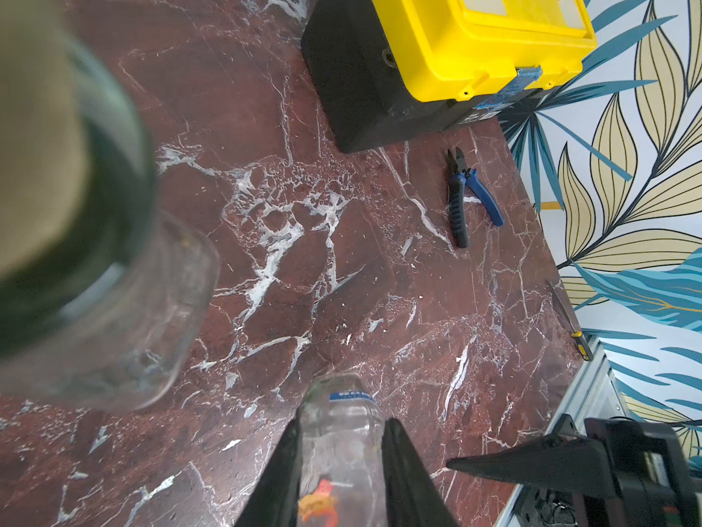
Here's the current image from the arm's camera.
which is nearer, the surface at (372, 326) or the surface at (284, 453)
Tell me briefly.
The surface at (284, 453) sits closer.
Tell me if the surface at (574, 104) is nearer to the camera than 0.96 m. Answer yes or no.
yes
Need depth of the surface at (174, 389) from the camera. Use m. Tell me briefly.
Close to 0.237 m.
